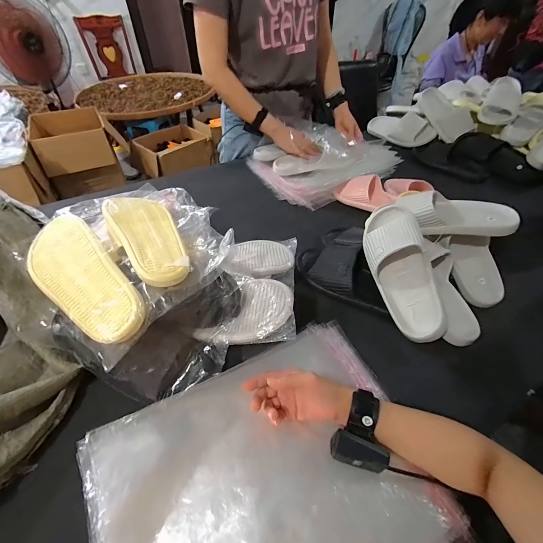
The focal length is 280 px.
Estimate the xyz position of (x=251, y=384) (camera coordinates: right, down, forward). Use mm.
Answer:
(-27, 157, 393)

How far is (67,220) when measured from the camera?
17.97 inches

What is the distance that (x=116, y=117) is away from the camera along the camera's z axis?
7.544 feet

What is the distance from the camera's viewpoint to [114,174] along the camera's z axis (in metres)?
1.945

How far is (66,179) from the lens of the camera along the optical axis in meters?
1.760

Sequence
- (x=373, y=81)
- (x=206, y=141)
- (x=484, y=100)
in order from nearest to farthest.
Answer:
(x=484, y=100) < (x=373, y=81) < (x=206, y=141)

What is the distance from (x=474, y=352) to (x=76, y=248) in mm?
993

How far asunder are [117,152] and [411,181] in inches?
96.53

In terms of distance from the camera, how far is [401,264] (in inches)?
20.49

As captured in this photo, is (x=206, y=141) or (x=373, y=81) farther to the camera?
(x=206, y=141)

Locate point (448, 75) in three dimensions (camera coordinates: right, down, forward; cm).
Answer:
(101.8, -112.1, 162.1)

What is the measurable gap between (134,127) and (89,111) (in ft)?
1.200

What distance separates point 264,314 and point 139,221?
26.8 centimetres

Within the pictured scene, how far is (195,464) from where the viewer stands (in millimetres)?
369

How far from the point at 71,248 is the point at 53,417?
0.246m

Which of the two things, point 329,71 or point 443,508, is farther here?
point 329,71

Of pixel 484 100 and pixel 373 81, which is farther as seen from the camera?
pixel 373 81

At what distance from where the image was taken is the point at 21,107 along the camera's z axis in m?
2.039

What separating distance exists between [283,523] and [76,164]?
2085mm

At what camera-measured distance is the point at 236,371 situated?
432 mm

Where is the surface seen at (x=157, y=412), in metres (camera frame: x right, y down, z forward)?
(-0.156, 0.193, 0.387)

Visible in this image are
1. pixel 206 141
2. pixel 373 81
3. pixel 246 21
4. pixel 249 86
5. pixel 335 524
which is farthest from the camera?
pixel 206 141

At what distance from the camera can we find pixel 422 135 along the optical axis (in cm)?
106.6
